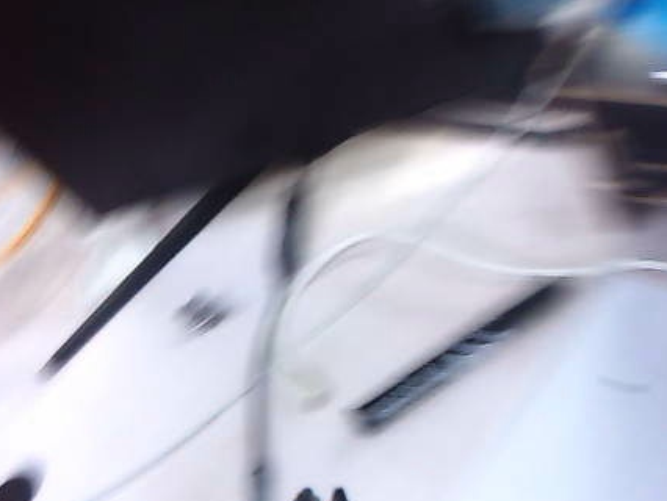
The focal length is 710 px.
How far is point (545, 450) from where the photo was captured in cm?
33.6

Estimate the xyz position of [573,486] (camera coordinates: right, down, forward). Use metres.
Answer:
(0.108, 0.106, 0.318)

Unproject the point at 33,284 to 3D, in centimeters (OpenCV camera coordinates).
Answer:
(-28.2, 3.1, 70.6)

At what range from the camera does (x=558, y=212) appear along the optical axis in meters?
0.438

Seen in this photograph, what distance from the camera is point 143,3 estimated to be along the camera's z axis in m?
0.461

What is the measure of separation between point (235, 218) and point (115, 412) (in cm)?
18.5

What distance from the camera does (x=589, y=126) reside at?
34.5 cm

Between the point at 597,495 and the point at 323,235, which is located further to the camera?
the point at 323,235

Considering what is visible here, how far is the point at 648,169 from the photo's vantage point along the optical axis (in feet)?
1.106

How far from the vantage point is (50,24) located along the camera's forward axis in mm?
479

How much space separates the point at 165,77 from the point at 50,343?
0.845 feet

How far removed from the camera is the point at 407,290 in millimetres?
455

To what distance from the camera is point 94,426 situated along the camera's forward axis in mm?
515

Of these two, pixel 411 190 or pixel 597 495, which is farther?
pixel 411 190

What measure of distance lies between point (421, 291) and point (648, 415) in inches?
6.41

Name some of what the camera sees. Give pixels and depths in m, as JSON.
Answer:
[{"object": "marker", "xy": [456, 357], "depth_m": 0.397}]

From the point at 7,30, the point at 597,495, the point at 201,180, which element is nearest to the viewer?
the point at 597,495

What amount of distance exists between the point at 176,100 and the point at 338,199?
14.2cm
